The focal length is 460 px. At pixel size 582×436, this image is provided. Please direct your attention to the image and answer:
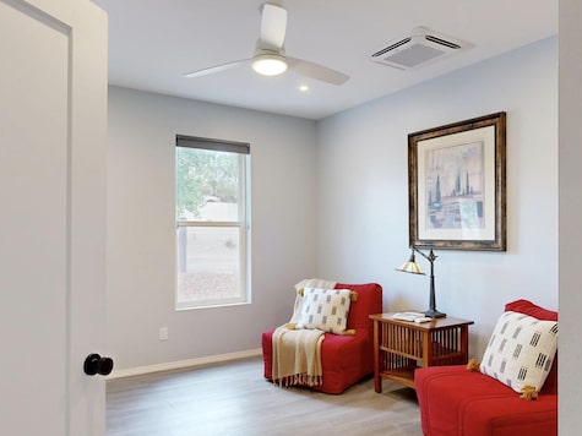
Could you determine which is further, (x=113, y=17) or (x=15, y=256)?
(x=113, y=17)

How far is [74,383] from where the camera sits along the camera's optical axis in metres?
1.25

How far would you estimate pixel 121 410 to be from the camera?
3.28m

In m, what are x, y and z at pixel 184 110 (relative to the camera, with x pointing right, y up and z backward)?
(-1.01, 1.02, -4.43)

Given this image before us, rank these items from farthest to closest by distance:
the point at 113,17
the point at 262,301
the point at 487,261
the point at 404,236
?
the point at 262,301 > the point at 404,236 > the point at 487,261 > the point at 113,17

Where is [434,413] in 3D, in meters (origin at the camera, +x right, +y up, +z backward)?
(0.78, -1.06, -2.49)

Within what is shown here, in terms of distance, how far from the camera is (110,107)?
407cm

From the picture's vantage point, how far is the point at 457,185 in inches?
140

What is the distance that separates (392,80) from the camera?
3821mm

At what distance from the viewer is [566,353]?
0.84 meters

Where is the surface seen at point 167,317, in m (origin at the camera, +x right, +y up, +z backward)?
(-1.14, -0.92, -4.30)

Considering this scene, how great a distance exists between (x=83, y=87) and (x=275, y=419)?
2.50 m

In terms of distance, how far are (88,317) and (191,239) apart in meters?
3.26

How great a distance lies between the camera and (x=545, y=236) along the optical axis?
2.97 meters

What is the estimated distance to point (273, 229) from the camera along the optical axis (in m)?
4.90

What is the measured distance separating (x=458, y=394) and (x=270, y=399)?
1559 mm

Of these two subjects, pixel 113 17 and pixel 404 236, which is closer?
pixel 113 17

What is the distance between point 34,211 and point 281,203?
12.6 ft

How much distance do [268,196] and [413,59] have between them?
7.14 ft

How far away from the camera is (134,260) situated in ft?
13.6

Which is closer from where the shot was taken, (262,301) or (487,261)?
(487,261)

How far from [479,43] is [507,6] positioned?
1.71ft

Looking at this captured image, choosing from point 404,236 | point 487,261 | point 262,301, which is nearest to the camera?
point 487,261
